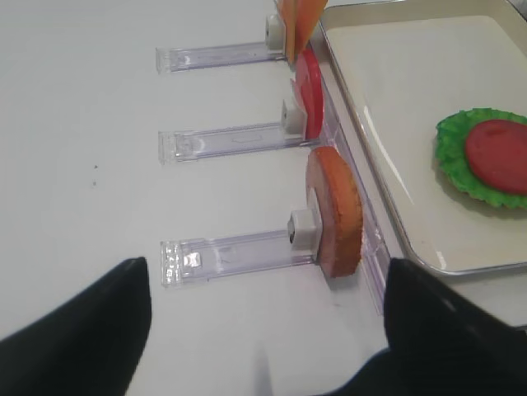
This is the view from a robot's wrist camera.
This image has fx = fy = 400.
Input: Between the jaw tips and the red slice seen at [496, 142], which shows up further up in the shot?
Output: the red slice seen at [496, 142]
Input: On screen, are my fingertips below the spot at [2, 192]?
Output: yes
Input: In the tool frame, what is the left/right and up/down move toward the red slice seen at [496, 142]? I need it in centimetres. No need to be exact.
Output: 21 right / 3 down
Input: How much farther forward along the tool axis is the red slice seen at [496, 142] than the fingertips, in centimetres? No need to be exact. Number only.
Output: 26
